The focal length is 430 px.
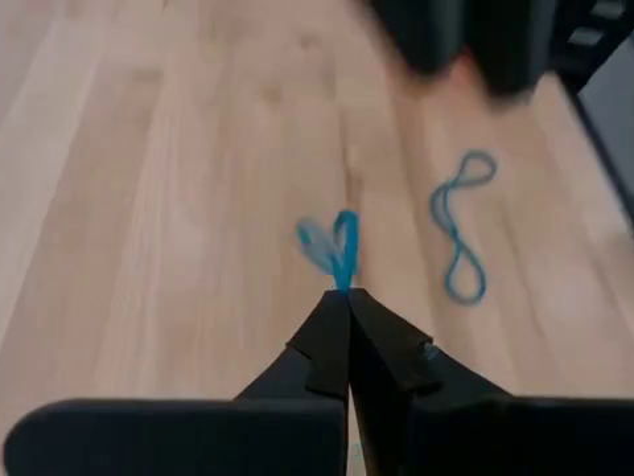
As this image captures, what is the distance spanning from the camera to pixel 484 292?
0.280 meters

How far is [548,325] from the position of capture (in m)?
0.276

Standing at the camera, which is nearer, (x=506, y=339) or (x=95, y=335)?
(x=95, y=335)

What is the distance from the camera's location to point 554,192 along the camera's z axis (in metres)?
0.344

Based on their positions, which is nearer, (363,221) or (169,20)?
(363,221)

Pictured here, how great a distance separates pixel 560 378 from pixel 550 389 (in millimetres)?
11

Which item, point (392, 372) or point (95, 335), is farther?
point (95, 335)

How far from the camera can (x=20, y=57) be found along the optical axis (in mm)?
310

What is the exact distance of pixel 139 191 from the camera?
269 millimetres

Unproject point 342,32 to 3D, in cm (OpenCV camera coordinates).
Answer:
(2.4, -19.5, 40.7)

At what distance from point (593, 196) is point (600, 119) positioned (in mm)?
108

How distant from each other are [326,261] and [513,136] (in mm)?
219

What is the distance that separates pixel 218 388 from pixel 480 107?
0.323 m

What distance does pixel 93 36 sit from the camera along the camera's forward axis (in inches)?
13.30

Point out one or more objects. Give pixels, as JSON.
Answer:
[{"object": "blue rubber band", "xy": [333, 249]}]

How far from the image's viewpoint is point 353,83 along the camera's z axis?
368mm

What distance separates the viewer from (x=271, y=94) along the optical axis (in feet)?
1.120

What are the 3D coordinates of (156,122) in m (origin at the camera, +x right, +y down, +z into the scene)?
(-0.115, -0.083, 0.303)
